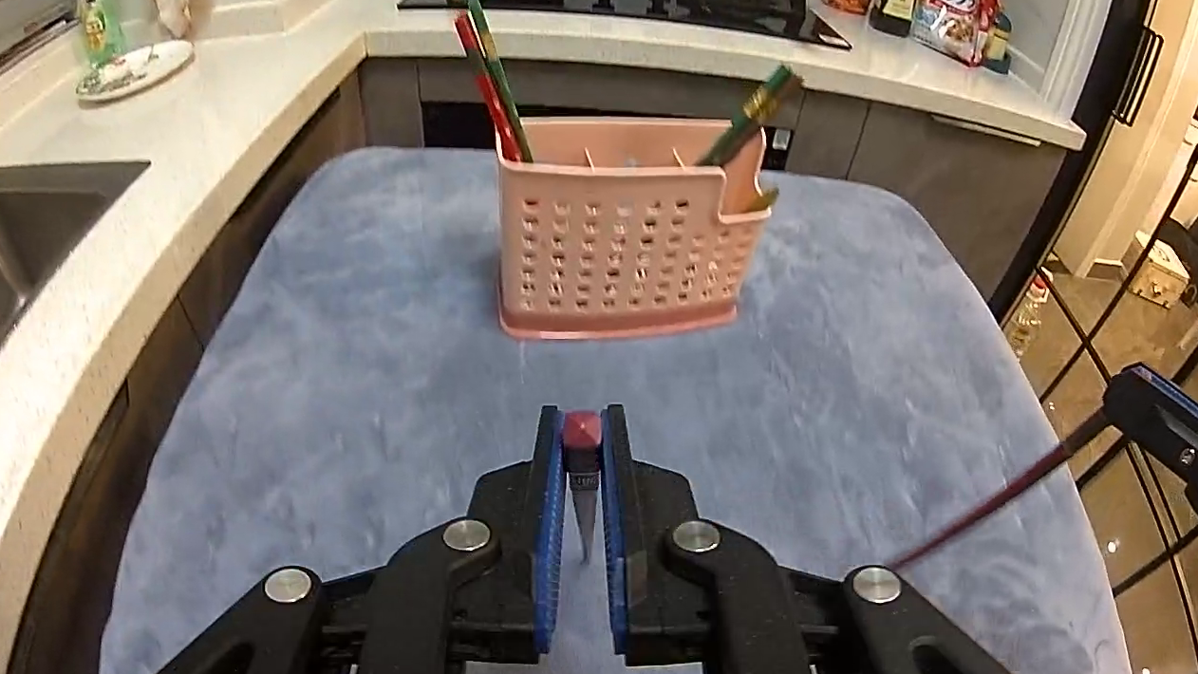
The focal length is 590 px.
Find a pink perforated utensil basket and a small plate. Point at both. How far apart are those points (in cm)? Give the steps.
Pink perforated utensil basket: at (619, 238), depth ≈ 37.4 cm
Small plate: at (144, 66), depth ≈ 65.6 cm
Difference in the image plane ≈ 73.7 cm
Depth difference = 65.6 − 37.4 = 28.2 cm
Total distance = √(difference in the image plane² + depth difference²) = √(73.7² + 28.2²) = 78.9 cm
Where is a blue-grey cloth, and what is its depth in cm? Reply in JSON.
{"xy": [862, 405], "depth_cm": 39.7}
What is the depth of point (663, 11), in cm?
89.1
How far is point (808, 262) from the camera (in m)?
0.522
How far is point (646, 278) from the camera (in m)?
0.402
